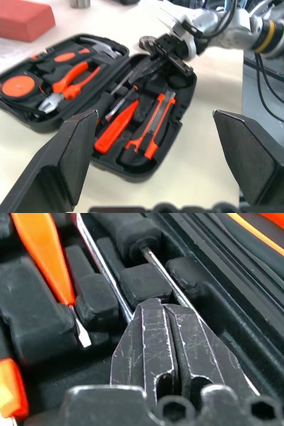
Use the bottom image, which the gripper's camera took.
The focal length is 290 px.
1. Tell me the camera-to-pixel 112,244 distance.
14.4 cm
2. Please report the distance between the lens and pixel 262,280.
12.6 cm
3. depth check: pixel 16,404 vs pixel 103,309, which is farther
pixel 103,309
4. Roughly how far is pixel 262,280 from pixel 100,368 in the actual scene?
7.8 cm
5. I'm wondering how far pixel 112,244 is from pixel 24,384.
7.6 cm
